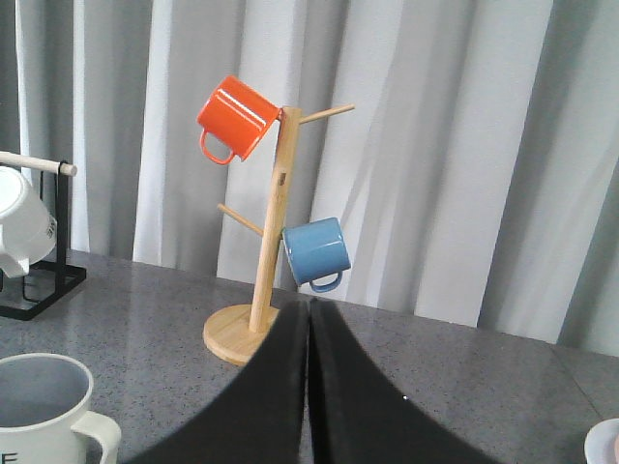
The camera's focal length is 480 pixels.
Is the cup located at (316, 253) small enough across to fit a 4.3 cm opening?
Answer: No
